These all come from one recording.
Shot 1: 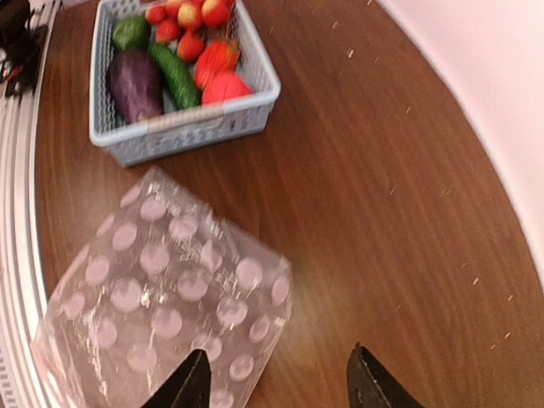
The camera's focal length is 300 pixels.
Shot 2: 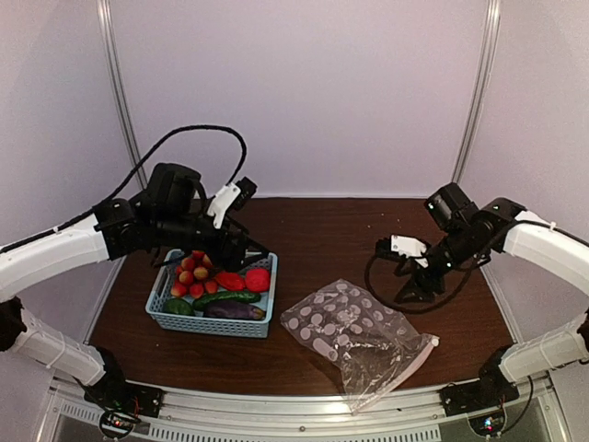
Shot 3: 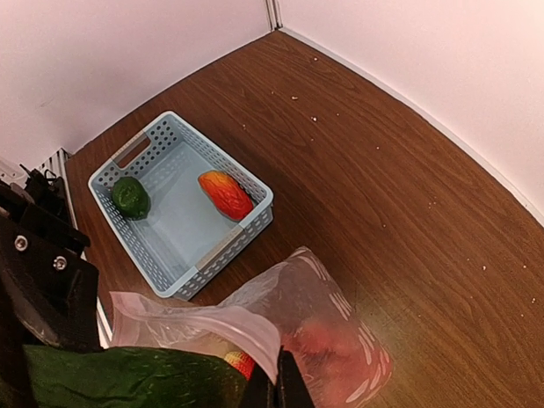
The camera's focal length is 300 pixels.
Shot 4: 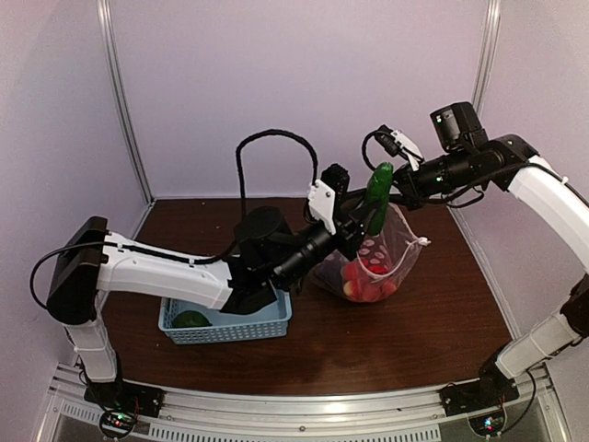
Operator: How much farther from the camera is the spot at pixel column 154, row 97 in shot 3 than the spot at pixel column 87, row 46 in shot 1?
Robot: 11.2 inches
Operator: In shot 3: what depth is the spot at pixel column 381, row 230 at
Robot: 17.3 inches
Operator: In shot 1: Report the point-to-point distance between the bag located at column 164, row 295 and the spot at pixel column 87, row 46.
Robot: 18.5 inches
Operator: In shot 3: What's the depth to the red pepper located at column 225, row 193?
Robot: 18.1 inches
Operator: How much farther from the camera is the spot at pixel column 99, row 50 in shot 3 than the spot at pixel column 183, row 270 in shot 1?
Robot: 12.6 inches
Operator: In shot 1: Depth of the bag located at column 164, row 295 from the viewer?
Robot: 9.0 inches
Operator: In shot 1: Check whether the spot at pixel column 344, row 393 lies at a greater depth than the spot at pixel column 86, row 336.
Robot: Yes
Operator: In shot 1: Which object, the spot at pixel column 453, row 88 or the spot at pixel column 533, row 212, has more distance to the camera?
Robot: The spot at pixel column 453, row 88
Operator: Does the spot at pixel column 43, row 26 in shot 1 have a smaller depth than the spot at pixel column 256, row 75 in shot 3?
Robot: Yes
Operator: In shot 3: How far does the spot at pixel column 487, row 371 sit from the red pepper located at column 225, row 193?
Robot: 19.1 inches
